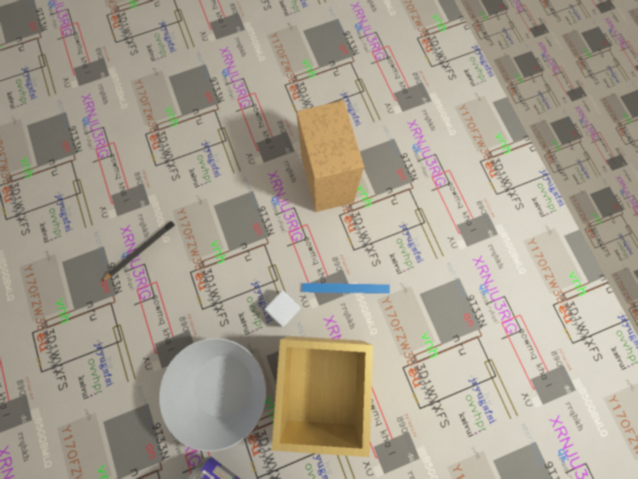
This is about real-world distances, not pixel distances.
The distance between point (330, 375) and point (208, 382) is 129 mm.
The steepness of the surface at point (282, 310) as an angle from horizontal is 0°.
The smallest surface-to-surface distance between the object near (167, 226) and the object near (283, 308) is 144 mm.
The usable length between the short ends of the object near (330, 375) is 78 mm.
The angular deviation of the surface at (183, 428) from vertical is 24°.
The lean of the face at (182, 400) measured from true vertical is 25°.
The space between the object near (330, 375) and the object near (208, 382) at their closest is 13 mm.
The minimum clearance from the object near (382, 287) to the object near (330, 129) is 82 mm.
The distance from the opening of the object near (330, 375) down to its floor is 75 mm.
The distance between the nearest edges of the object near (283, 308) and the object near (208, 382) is 42 mm.
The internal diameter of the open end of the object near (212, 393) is 99 mm.
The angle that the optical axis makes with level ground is 78°.
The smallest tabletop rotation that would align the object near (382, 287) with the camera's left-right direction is 1°.
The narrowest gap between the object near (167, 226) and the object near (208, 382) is 129 mm.
